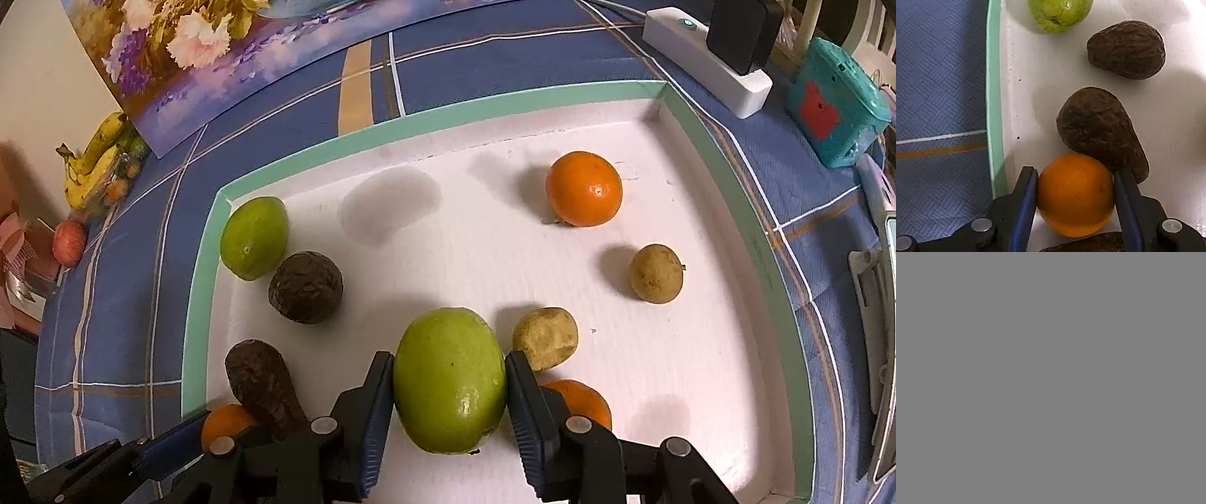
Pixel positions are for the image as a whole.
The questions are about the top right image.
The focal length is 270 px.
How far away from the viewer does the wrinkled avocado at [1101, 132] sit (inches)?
4.8 inches
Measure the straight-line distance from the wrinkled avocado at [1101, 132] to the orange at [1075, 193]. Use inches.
1.3 inches
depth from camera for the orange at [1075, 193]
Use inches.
4.2 inches
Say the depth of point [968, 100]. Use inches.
5.9 inches
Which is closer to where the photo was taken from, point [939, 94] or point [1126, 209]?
point [1126, 209]
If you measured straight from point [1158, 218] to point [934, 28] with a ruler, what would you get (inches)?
6.5 inches
